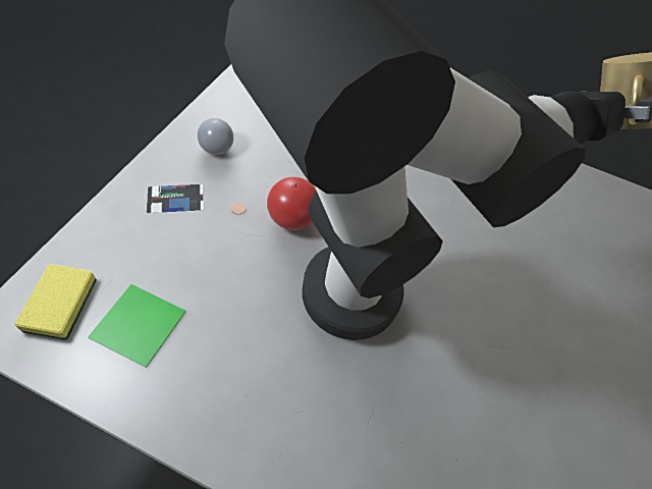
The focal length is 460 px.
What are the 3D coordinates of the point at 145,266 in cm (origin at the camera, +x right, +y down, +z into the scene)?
(-26.1, 3.2, 65.7)

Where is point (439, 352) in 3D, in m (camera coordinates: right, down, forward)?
(0.158, 0.151, 0.635)

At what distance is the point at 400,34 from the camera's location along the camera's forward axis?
0.826ft

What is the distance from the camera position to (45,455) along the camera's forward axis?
3.713 feet

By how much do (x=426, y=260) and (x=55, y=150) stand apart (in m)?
1.640

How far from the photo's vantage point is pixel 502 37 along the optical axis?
2480mm

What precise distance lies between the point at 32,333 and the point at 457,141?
22.15 inches

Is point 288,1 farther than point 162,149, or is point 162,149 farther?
point 162,149

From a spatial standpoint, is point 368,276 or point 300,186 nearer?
point 368,276

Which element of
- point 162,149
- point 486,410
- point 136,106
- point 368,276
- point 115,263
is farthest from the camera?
point 136,106

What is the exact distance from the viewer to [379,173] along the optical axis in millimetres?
323

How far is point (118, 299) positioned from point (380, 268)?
0.373m

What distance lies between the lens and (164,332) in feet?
1.976

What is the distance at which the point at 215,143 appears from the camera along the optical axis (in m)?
0.749

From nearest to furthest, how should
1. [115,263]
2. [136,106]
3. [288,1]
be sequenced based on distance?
[288,1] < [115,263] < [136,106]

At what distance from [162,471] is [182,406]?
733 millimetres

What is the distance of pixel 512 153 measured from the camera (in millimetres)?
413

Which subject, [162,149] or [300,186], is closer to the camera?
[300,186]

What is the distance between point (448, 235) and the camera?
753mm

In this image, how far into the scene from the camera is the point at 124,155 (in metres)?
1.702

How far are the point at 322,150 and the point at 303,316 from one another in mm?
406

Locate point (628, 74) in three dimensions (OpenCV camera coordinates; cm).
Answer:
(39.3, -22.0, 59.2)

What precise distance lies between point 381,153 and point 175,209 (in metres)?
0.496
